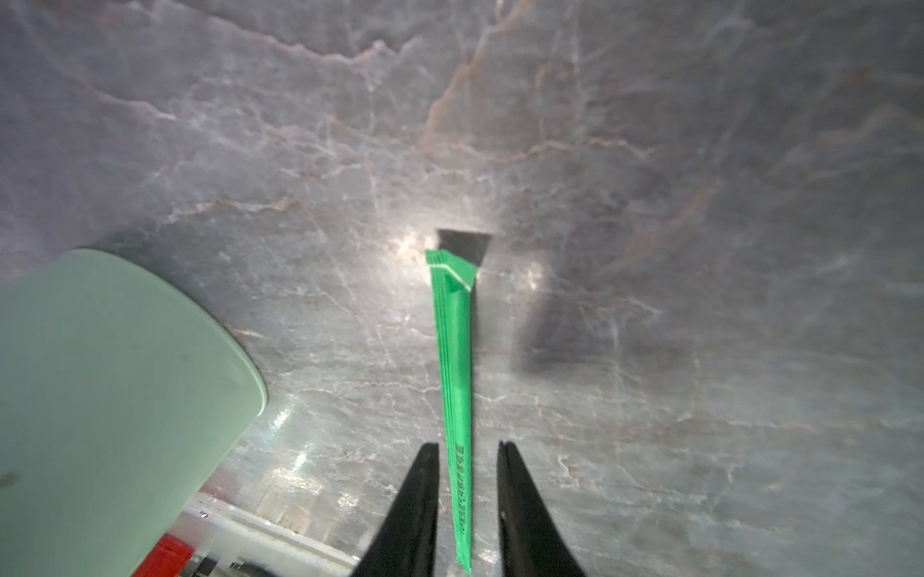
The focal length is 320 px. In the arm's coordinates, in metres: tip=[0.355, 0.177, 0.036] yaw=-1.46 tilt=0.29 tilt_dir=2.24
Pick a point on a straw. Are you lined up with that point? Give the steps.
Straw: pixel (452, 350)
Where the gripper would land: (482, 395)
Gap right in the image ≈ -0.010 m
Gap up in the image ≈ 0.022 m
Image right, in the arm's axes = (cos(yaw), sin(yaw)) = (cos(-1.46), sin(-1.46)) = (0.111, -0.994)
Image up, in the arm's axes = (-sin(yaw), cos(yaw)) = (0.994, 0.111)
Move = gap right × image right + gap up × image up = -0.010 × (0.111, -0.994) + 0.022 × (0.994, 0.111) = (0.021, 0.012) m
Goal = tip + move = (0.355, 0.177) + (0.021, 0.012) = (0.376, 0.189) m
Length of the move = √(0.021² + 0.012²) = 0.024 m
Lined up (within 0.02 m)? 0.024 ≥ 0.02, so no
